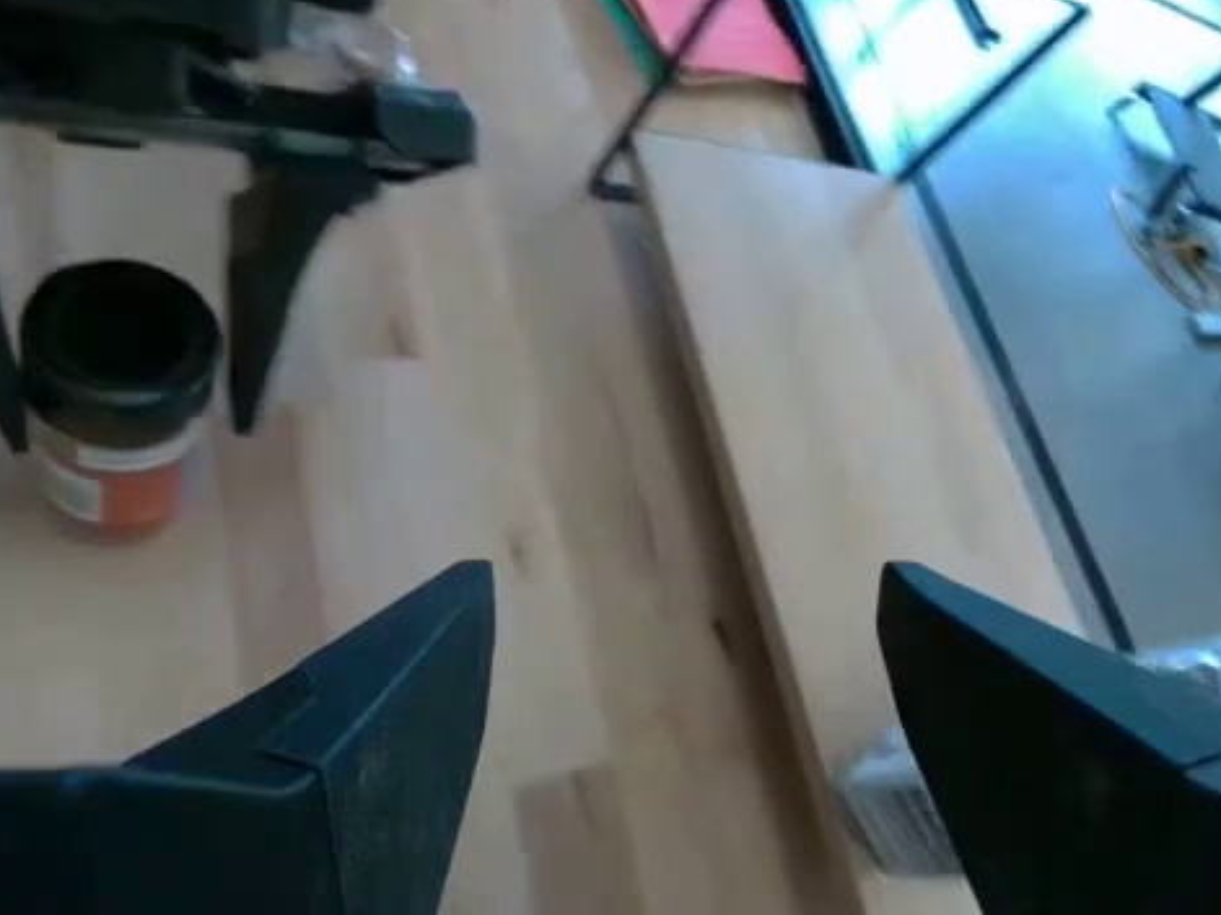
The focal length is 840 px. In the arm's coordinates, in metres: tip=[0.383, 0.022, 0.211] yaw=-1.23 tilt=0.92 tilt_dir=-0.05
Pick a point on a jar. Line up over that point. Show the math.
Jar: at (117, 408)
Spot straight below the gripper: (348, 770)
Offset right in the image ≈ -0.086 m
Offset up in the image ≈ 0.070 m
Image right, in the arm's axes = (cos(yaw), sin(yaw)) = (cos(-1.23), sin(-1.23)) = (0.334, -0.942)
Image up, in the arm's axes = (-sin(yaw), cos(yaw)) = (0.942, 0.334)
Move = offset right × image right + offset up × image up = -0.086 × (0.334, -0.942) + 0.070 × (0.942, 0.334) = (0.037, 0.104) m
Goal = tip + move = (0.383, 0.022) + (0.037, 0.104) = (0.420, 0.126) m
Length of the move = √(0.037² + 0.104²) = 0.110 m
Lined up before the move (within 0.02 m)? 0.110 ≥ 0.02, so no
